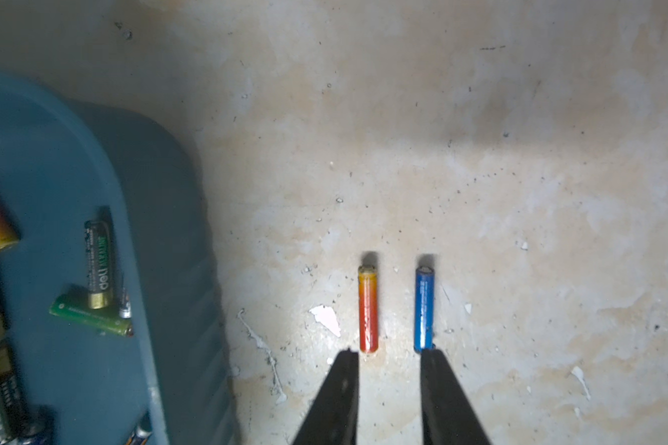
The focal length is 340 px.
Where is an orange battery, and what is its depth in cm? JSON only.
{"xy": [366, 273], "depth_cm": 17.3}
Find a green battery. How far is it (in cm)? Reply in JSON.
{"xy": [96, 227], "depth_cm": 17.3}
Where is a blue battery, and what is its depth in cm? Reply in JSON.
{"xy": [422, 275], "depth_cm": 17.3}
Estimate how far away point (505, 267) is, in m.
0.18
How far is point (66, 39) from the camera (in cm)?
17.4
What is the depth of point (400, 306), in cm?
18.4
